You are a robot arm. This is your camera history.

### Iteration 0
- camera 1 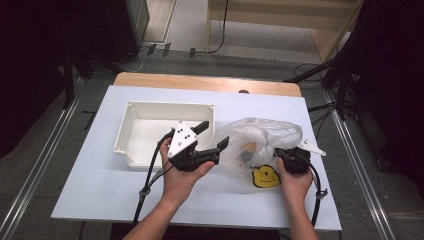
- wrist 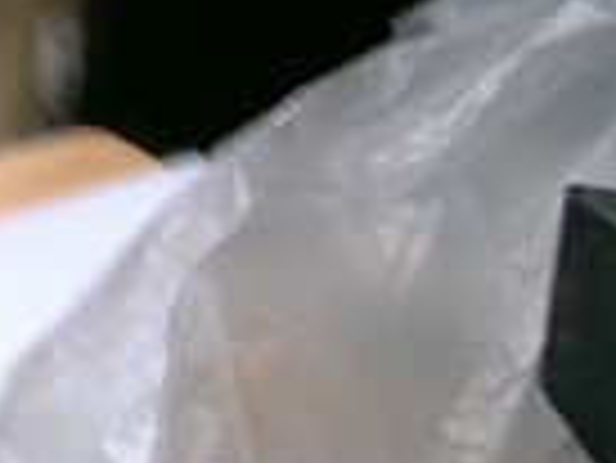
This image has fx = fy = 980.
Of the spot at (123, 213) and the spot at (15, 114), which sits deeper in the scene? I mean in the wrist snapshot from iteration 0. spot at (15, 114)

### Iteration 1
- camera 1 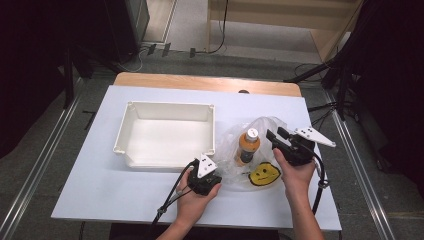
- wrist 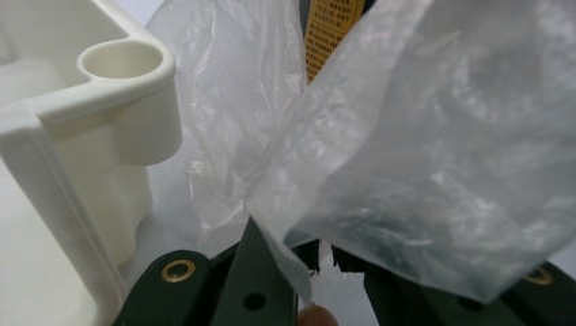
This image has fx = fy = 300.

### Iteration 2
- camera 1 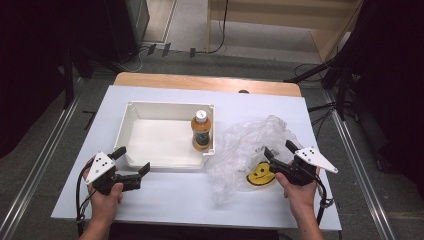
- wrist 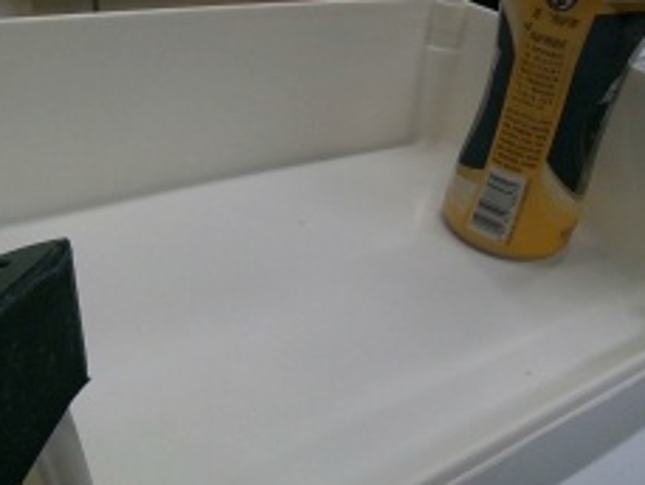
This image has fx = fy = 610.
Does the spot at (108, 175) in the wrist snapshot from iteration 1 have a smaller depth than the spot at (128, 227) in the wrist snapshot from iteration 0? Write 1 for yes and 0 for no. 1
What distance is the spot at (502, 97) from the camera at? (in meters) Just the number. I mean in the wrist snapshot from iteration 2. 0.251
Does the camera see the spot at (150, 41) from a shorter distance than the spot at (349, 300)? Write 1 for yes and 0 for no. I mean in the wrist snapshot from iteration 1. 1
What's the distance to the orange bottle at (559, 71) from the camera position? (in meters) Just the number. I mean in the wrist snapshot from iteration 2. 0.235
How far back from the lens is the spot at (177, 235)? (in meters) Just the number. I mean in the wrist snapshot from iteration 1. 0.120
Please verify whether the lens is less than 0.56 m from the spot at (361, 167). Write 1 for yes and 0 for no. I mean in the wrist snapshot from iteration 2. 1
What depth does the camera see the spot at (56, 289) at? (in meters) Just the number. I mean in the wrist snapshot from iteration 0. 0.454
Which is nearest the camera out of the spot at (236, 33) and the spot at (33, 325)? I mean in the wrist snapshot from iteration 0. spot at (33, 325)
